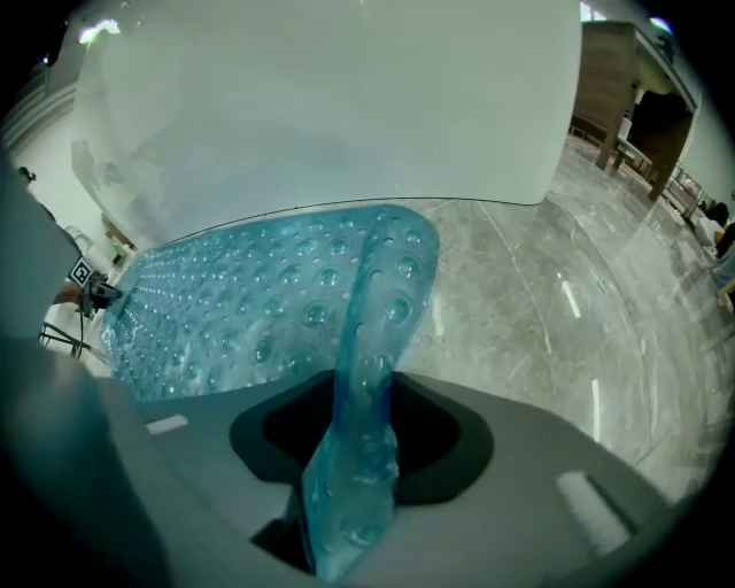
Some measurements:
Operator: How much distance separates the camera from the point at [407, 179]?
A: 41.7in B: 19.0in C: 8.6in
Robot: C
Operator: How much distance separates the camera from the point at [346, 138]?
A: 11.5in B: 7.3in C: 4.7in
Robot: B
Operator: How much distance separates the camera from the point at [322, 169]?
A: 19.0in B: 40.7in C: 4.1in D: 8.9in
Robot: D
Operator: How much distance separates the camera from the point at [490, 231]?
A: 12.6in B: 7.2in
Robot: B
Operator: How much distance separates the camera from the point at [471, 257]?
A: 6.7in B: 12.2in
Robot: A
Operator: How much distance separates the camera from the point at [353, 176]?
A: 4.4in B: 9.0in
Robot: B
